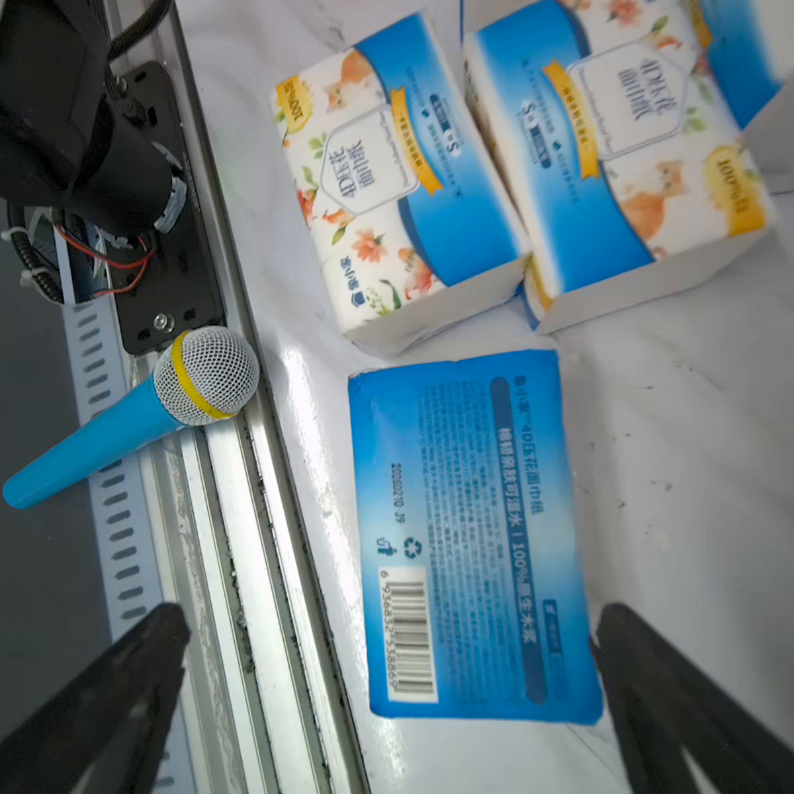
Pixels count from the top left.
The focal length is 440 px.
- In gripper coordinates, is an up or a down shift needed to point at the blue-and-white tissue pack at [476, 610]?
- Move down.
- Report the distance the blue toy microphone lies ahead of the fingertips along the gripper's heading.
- That'd be 14.7 cm.
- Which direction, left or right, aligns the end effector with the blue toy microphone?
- Left, as far as I can tell.
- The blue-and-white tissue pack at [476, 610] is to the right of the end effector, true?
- yes
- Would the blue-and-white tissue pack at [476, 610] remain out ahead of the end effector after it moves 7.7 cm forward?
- no
